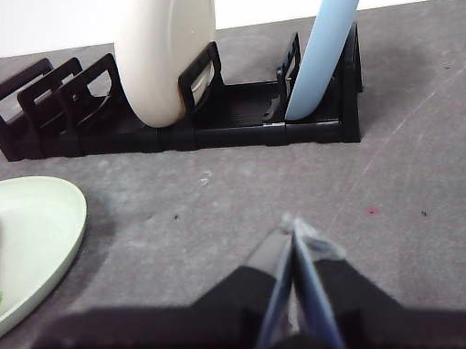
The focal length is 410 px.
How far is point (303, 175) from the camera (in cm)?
36.2
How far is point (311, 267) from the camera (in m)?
0.096
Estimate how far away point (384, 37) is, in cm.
60.0
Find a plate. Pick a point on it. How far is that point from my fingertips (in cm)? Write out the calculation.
Where the fingertips would meet: pixel (293, 228), depth ≈ 13.4 cm
Plate: pixel (334, 19), depth ≈ 31.1 cm
Ahead = object depth - fingertip depth = 31.1 - 13.4 = 17.7 cm
Right of the fingertips ≈ 3.1 cm
Down from the fingertips ≈ -12.3 cm
Total distance = sqrt(ahead^2 + right^2 + down^2) = sqrt(17.7^2 + 3.1^2 + (-12.3)^2) = 21.8 cm
